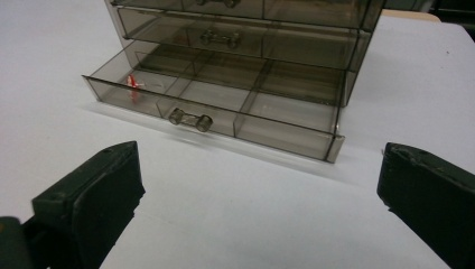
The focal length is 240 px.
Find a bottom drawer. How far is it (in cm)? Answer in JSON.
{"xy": [258, 100], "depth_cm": 23.2}
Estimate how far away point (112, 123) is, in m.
0.219
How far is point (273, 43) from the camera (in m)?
0.197
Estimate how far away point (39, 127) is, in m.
0.220
